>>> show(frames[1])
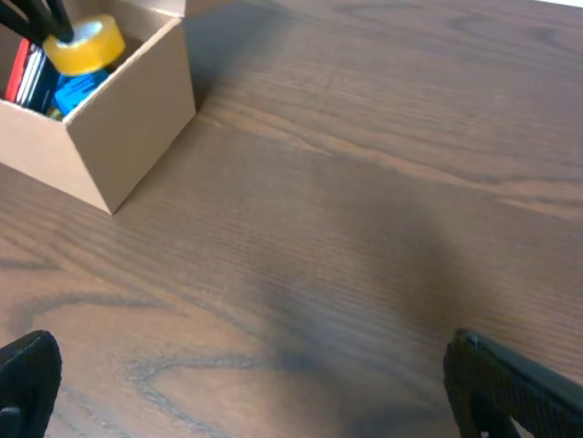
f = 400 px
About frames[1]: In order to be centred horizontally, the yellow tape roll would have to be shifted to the right.
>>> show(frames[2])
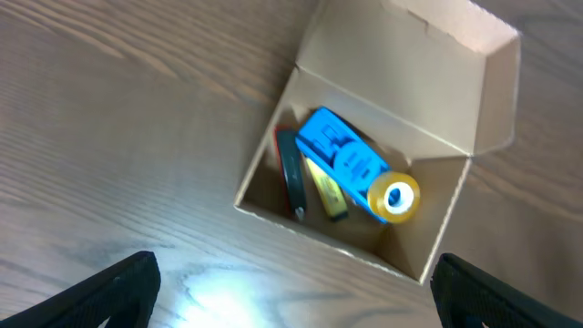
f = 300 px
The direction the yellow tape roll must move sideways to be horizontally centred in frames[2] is left.
